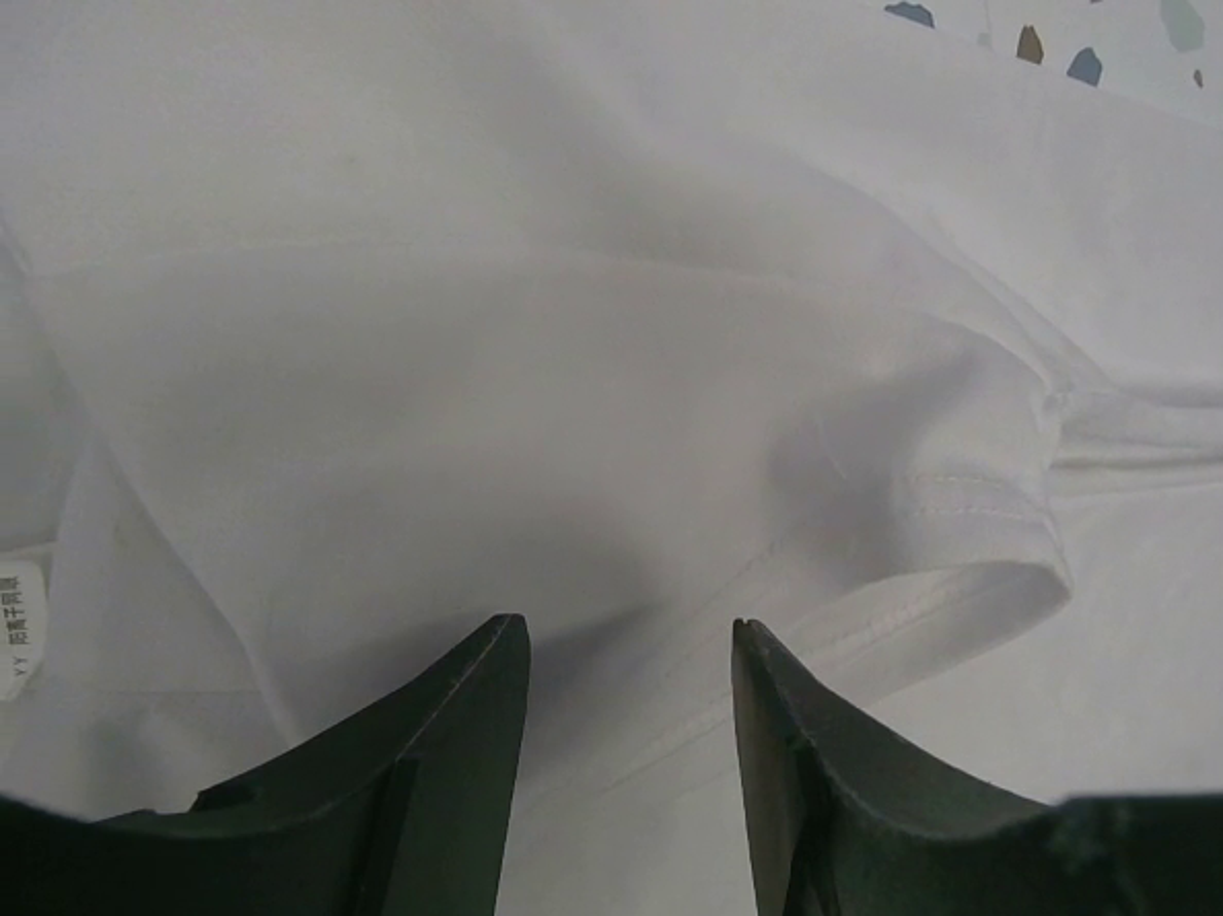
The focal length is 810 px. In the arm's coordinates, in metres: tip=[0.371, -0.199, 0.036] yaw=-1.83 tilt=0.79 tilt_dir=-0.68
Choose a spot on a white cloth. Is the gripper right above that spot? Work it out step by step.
White cloth: at (639, 324)
Spot straight below the gripper: (586, 600)
Offset right in the image ≈ 0.012 m
Offset up in the image ≈ 0.058 m
Image right, in the arm's axes = (cos(yaw), sin(yaw)) = (cos(-1.83), sin(-1.83)) = (-0.256, -0.967)
Image up, in the arm's axes = (-sin(yaw), cos(yaw)) = (0.967, -0.256)
Move = offset right × image right + offset up × image up = 0.012 × (-0.256, -0.967) + 0.058 × (0.967, -0.256) = (0.053, -0.026) m
New position = tip + move = (0.371, -0.199) + (0.053, -0.026) = (0.424, -0.225) m
Distance to move = √(0.053² + (-0.026)²) = 0.059 m
Lined up (within 0.02 m)? 0.059 ≥ 0.02, so no
